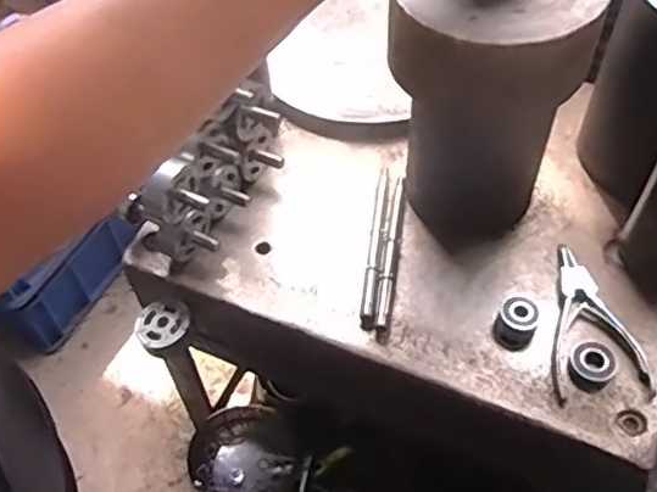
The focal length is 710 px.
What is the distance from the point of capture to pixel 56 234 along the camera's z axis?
325mm

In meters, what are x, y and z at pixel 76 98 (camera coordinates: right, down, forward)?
(-0.109, -0.064, 0.302)

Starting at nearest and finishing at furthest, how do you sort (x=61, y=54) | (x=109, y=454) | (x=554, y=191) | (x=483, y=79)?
(x=61, y=54) < (x=483, y=79) < (x=554, y=191) < (x=109, y=454)

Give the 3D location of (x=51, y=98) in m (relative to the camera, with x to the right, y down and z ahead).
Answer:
(-0.117, -0.063, 0.295)

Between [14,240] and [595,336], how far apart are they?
44.6 centimetres

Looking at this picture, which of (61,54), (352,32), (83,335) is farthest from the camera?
(83,335)

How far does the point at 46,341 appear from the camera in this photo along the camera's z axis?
1040mm

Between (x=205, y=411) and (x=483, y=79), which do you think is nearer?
(x=483, y=79)

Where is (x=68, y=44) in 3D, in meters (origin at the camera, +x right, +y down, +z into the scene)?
(-0.111, -0.086, 0.300)

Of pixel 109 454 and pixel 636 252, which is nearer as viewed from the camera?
pixel 636 252

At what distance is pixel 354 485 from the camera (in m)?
0.927

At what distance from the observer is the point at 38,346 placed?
103.8cm

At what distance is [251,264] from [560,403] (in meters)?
0.275

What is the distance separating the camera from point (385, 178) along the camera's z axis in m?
0.672

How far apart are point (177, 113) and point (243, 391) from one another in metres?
0.695

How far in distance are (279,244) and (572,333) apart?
0.255m

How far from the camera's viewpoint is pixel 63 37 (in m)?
0.300

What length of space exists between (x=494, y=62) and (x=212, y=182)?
265 mm

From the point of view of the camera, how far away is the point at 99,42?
306 millimetres

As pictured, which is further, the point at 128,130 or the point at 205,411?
the point at 205,411

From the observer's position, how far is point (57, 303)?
105.4 centimetres

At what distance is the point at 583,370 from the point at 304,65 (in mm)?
397

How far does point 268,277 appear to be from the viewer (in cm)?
62.2
